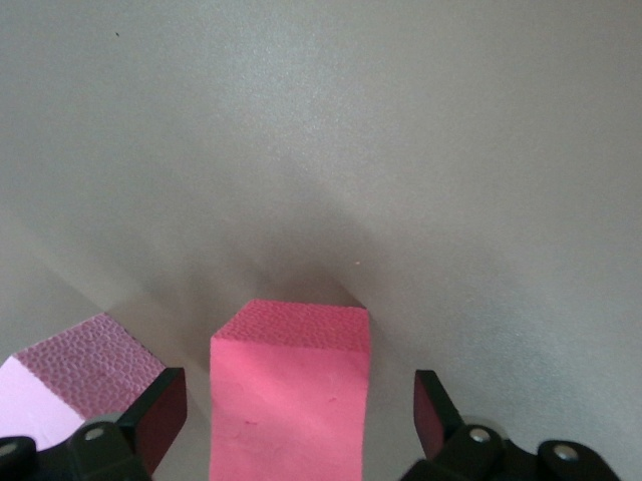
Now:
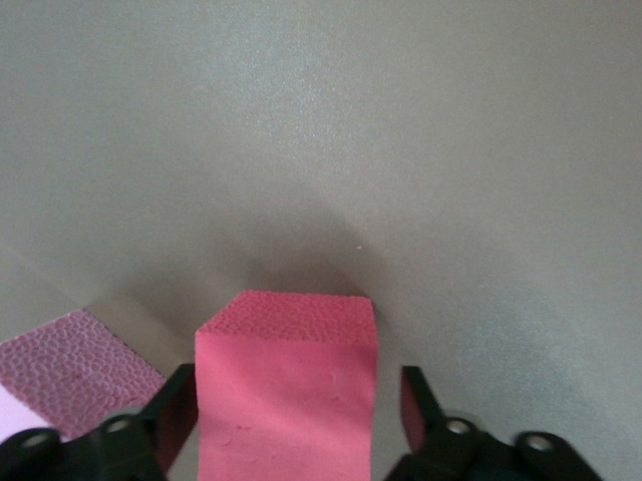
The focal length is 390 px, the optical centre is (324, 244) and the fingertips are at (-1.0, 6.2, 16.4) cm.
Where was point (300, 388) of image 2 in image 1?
[301, 389]
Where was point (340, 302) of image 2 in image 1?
[339, 312]
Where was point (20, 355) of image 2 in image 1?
[54, 354]
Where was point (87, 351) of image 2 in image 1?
[110, 351]
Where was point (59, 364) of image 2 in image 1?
[87, 363]
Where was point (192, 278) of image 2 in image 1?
[205, 287]
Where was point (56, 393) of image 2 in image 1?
[85, 388]
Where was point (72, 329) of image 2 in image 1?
[97, 331]
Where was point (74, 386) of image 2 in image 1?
[100, 383]
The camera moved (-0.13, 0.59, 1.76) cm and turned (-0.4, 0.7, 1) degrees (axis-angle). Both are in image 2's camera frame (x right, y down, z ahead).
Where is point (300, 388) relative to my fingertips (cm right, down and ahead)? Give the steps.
Same point in image 1: (301, 389)
Lens distortion: small
Without the rotation = (301, 389) rotated by (0.4, -0.7, -1) degrees = (299, 386)
Disparity in y = 386 − 388 = -2 px, too small to triangulate
Depth ≈ 12.6 cm
Right of the camera = (x − centre x) × depth / focal length = (300 − 324) × 12.6 / 390 = -0.8 cm
Down from the camera = (y − centre y) × depth / focal length = (388 − 244) × 12.6 / 390 = 4.7 cm
Offset = (right, down, depth) − fingertips = (-0.8, 4.7, 12.6) − (-1.0, 6.2, 16.4) = (0.2, -1.5, -3.8) cm
Would closing now pinch that exact spot? no
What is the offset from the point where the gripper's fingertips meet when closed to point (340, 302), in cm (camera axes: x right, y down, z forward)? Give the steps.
Same point in image 1: (339, 312)
Lens distortion: small
Without the rotation = (339, 312) rotated by (0.4, -0.7, -1) degrees = (335, 309)
Disparity in y = 309 − 302 = 7 px, too small to triangulate
Depth ≈ 17.0 cm
Right of the camera = (x − centre x) × depth / focal length = (340 − 324) × 17.0 / 390 = 0.7 cm
Down from the camera = (y − centre y) × depth / focal length = (302 − 244) × 17.0 / 390 = 2.5 cm
Offset = (right, down, depth) − fingertips = (0.7, 2.5, 17.0) − (-1.0, 6.2, 16.4) = (1.7, -3.7, 0.6) cm
Would closing now pinch that exact spot? no
